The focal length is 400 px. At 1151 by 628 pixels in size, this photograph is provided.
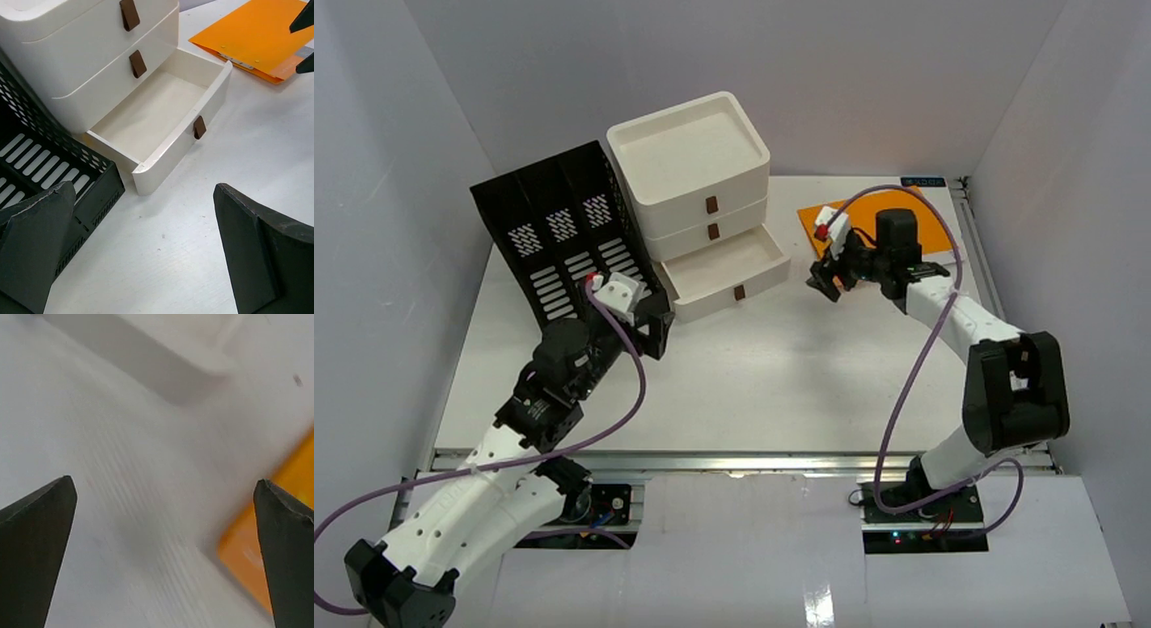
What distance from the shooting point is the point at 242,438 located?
291mm

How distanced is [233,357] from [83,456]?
134 mm

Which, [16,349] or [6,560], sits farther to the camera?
[16,349]

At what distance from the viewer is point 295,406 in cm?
30.2

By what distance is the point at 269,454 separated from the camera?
295 mm

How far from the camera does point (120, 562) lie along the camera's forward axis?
269 millimetres

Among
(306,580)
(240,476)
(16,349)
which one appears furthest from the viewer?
(240,476)

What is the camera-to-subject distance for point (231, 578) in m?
0.285

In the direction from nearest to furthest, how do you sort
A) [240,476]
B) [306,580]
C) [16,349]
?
[306,580], [16,349], [240,476]

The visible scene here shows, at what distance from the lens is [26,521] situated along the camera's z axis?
107 mm

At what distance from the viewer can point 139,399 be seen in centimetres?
27.6

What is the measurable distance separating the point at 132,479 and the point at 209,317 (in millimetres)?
135

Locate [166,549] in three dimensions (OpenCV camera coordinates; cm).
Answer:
(0.7, 5.4, 27.6)

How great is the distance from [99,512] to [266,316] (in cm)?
19.7

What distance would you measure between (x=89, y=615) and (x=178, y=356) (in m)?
0.177

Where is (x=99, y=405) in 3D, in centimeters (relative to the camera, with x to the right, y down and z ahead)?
(-3.9, -4.5, 27.1)

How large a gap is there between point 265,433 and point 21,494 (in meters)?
0.177

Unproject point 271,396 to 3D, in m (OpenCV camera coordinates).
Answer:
(0.089, -0.058, 0.298)

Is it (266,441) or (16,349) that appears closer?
(16,349)

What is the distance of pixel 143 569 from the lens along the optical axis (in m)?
0.272

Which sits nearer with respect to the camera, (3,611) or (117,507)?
(3,611)

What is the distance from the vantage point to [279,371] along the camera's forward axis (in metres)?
0.300

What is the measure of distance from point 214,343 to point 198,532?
13.9cm
